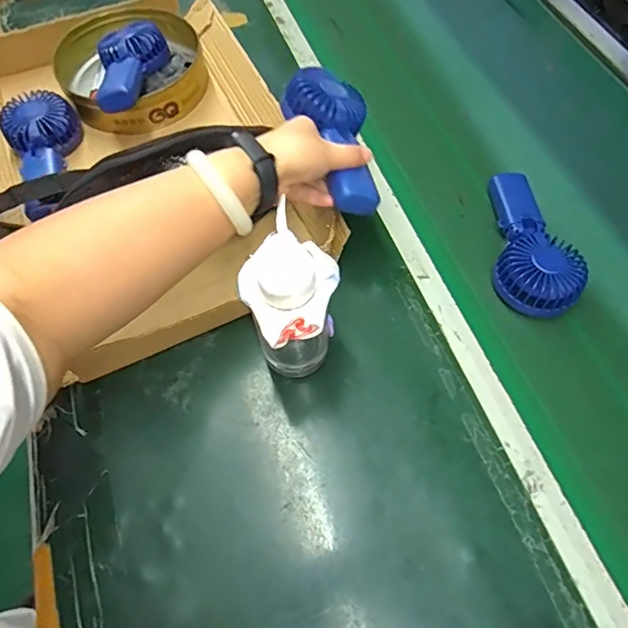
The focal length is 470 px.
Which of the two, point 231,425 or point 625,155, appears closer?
point 231,425

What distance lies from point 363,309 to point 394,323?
3.5cm

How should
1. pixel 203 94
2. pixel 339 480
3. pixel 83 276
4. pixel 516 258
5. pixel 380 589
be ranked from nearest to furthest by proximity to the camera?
1. pixel 83 276
2. pixel 380 589
3. pixel 339 480
4. pixel 516 258
5. pixel 203 94

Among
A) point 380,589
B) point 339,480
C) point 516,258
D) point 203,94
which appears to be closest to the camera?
point 380,589

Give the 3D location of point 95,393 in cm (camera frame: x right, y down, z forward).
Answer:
(-21.1, 7.7, 45.7)

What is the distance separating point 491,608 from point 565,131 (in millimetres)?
665

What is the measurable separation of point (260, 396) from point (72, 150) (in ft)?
1.341

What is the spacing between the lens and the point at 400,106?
0.804m

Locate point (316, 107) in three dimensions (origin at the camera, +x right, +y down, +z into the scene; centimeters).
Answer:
(0.2, -20.3, 46.7)

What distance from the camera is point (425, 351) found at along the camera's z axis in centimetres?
47.0

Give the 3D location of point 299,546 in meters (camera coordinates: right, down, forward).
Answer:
(-0.012, 0.193, 0.395)

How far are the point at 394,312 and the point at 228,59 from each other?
46.4cm

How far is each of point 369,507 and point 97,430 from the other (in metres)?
0.258

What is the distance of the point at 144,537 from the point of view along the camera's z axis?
1.318 feet

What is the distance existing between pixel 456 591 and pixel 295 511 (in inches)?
5.61

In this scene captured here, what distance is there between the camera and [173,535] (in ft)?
1.320

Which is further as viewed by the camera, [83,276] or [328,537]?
[328,537]

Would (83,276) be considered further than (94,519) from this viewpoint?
No

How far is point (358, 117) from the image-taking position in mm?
490

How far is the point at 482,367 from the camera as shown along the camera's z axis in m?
0.468

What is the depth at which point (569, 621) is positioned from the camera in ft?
1.197

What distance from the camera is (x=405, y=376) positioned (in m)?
0.460

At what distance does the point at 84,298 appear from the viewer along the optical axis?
0.315 m
